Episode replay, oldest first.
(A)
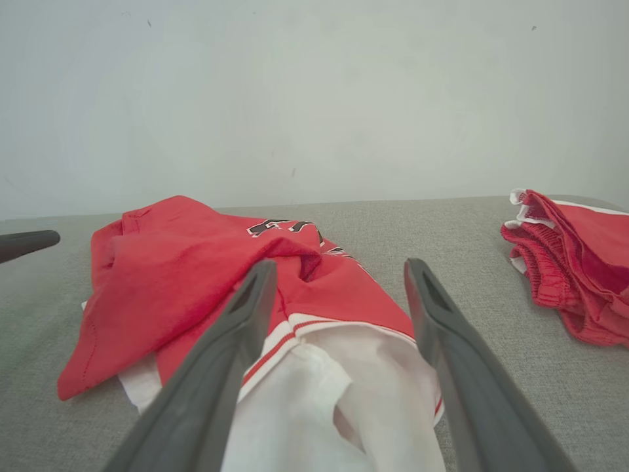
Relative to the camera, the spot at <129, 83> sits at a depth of 572 millimetres.
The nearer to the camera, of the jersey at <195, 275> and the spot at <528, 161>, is the jersey at <195, 275>.
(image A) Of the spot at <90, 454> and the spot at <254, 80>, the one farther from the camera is the spot at <254, 80>.
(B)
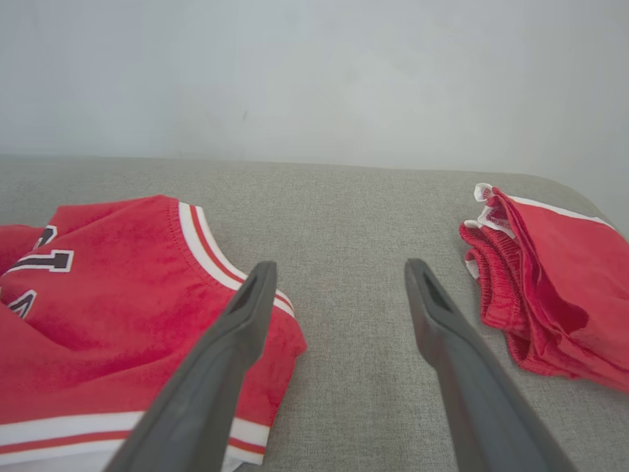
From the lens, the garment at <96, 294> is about 180 millimetres away.
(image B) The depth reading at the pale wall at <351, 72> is 470 millimetres.
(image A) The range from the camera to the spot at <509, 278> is 246 millimetres.
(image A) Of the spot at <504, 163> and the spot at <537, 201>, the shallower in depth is the spot at <537, 201>.
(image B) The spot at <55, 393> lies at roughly 149 millimetres from the camera.
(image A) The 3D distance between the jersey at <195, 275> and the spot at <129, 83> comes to 506 millimetres.
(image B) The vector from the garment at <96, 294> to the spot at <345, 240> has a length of 173 millimetres.
